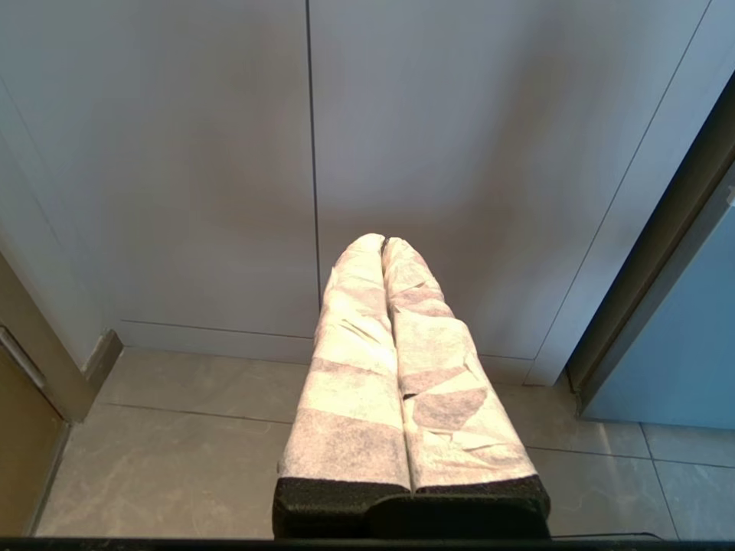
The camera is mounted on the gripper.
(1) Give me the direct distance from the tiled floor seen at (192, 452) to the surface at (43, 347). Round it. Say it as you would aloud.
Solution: Thirty-five centimetres
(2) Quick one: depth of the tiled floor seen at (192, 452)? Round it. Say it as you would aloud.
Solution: Ninety-nine centimetres
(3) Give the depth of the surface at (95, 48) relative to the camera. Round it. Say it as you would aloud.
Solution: Sixty-four centimetres
